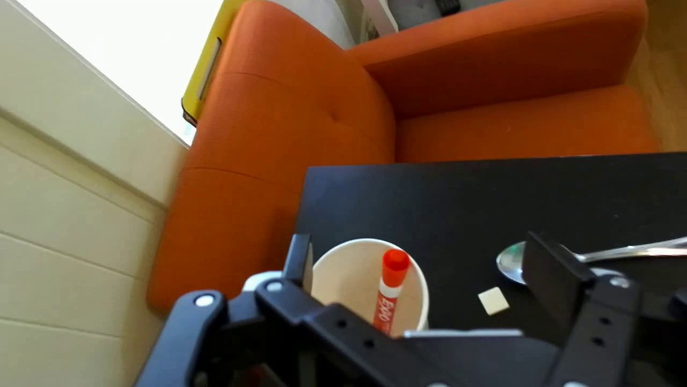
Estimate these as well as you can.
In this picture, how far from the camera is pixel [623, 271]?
31.5 centimeters

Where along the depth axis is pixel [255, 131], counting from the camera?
61.4 centimeters

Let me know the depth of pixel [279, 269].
57.5 centimeters

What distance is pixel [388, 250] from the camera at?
26.6 centimeters

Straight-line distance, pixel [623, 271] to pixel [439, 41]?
62.4 centimeters

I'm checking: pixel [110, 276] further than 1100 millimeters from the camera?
no

